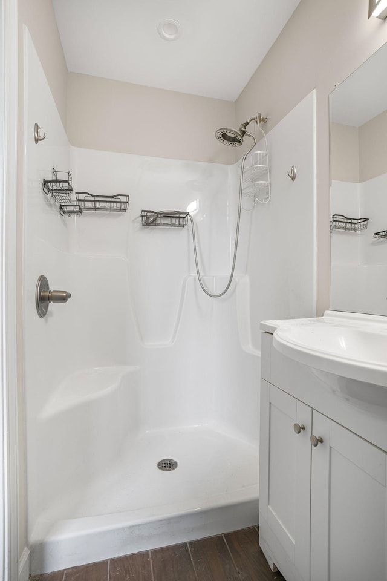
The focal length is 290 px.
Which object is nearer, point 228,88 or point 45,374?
point 45,374

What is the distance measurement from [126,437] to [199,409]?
0.56 m

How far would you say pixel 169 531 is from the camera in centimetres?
117

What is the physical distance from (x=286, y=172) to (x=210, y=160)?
84 cm

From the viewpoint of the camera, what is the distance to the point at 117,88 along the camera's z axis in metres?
2.04

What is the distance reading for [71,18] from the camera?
1572 mm

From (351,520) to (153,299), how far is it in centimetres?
163

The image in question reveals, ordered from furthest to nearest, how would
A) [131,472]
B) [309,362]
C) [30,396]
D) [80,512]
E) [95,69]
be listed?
[95,69] > [131,472] > [80,512] > [30,396] > [309,362]

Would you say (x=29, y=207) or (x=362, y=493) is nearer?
(x=362, y=493)

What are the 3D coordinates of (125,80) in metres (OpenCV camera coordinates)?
(-0.47, -1.46, 2.03)

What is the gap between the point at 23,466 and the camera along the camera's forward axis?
1.01 metres

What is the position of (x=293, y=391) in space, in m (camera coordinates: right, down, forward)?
(0.32, 0.32, 0.94)

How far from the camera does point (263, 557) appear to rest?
44.4 inches

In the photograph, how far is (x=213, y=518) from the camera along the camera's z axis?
4.00 ft

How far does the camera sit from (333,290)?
4.11 feet

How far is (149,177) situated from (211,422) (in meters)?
1.81

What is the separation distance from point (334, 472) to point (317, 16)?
1820 millimetres

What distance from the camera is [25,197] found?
105cm

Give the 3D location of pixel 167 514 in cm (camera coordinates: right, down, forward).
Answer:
(-11, 89, 117)

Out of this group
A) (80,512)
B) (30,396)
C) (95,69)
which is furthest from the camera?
(95,69)

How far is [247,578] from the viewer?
1038 millimetres

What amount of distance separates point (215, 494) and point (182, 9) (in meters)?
2.42

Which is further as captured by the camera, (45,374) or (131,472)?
(131,472)
